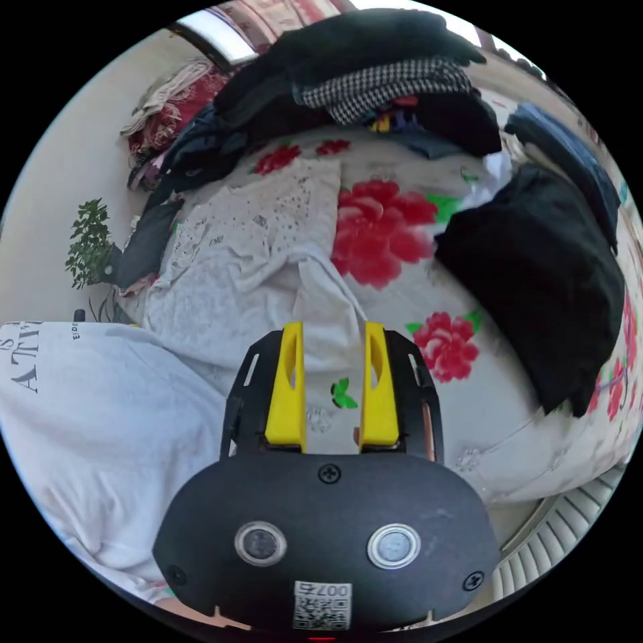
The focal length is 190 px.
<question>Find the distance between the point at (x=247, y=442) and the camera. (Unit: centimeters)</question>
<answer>5.8 cm</answer>
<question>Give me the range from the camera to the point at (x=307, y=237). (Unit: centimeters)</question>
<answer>28.7 cm</answer>
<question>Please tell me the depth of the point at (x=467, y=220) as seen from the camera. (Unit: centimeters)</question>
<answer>17.2 cm</answer>
